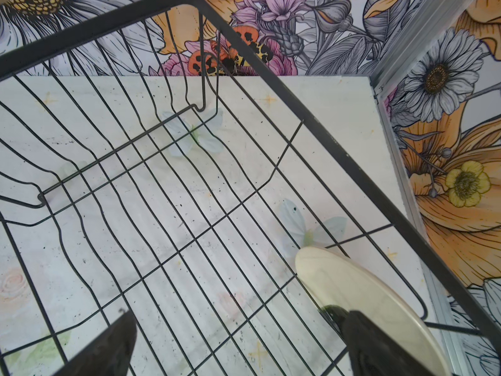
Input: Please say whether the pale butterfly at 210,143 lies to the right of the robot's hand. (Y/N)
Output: N
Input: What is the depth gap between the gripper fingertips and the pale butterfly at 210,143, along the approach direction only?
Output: 28.5cm
